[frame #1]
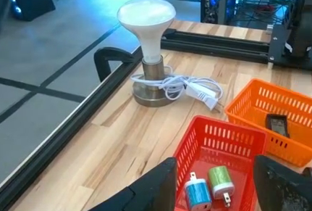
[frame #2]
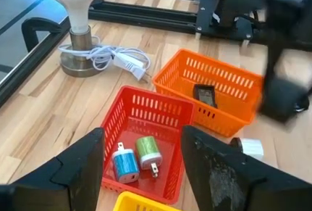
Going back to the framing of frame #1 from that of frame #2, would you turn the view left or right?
Left
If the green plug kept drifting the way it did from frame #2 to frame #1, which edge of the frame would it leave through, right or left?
Right
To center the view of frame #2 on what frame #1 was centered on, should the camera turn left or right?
Left
